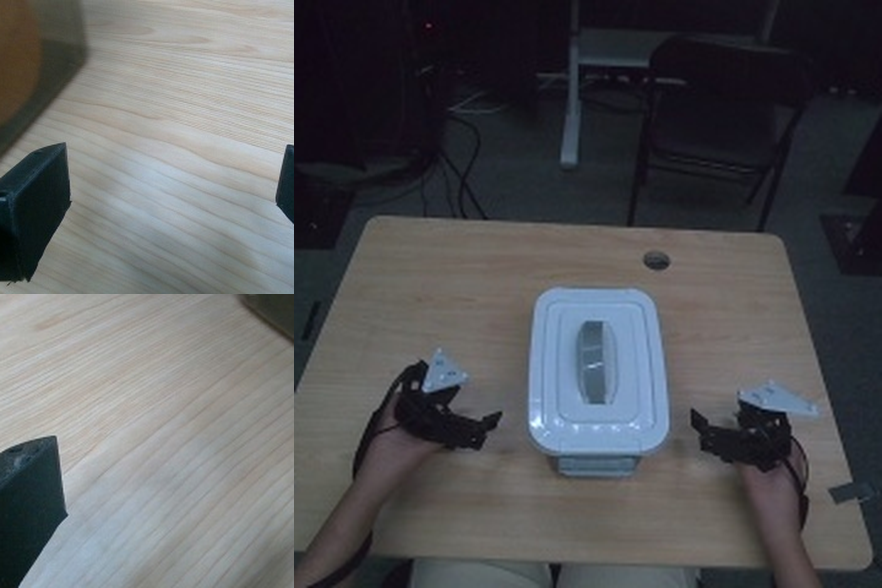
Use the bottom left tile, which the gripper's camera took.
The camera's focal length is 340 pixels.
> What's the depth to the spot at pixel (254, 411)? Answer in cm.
About 15.9 centimeters
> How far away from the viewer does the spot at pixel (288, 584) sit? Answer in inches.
About 4.7 inches
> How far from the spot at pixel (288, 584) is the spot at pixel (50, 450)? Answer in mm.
About 99 millimeters
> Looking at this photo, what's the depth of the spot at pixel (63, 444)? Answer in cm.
About 16.5 centimeters
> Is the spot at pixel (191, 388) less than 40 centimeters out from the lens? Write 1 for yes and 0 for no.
1
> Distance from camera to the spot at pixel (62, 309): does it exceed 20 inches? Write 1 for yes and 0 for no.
0
